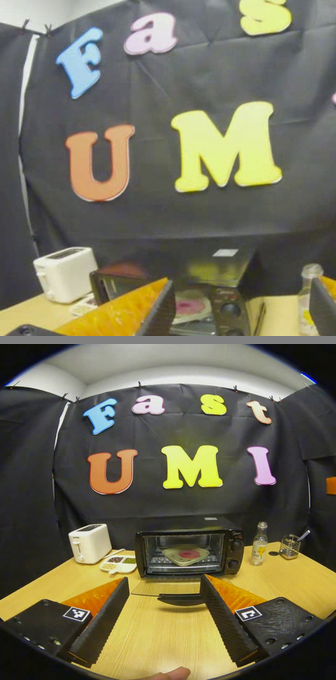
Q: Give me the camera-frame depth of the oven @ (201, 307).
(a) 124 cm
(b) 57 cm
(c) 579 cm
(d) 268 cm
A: (b)
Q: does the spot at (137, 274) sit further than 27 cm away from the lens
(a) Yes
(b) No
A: (a)
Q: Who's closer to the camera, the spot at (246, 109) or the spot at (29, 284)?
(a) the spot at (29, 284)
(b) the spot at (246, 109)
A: (b)
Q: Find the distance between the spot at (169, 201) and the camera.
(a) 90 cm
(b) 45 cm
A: (a)
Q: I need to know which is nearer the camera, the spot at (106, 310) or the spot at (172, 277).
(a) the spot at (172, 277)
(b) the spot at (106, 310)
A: (b)
